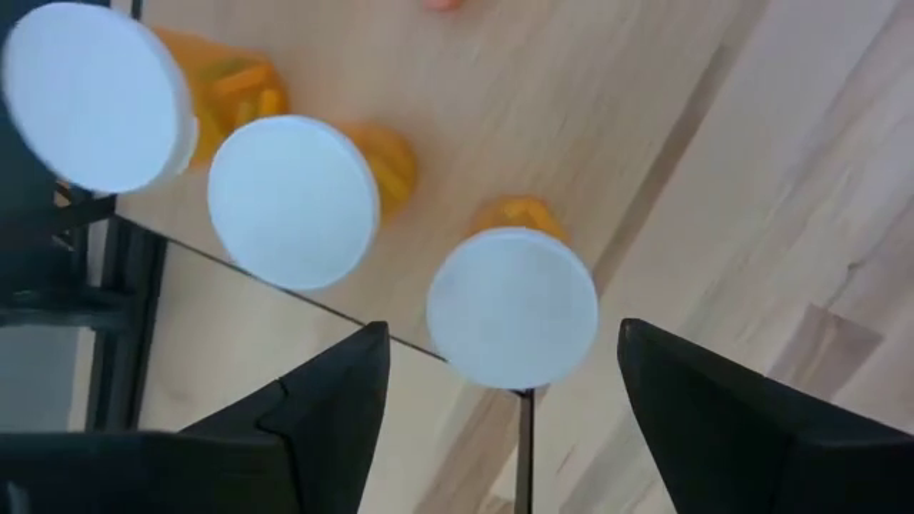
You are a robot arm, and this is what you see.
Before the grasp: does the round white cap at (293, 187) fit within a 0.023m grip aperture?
no
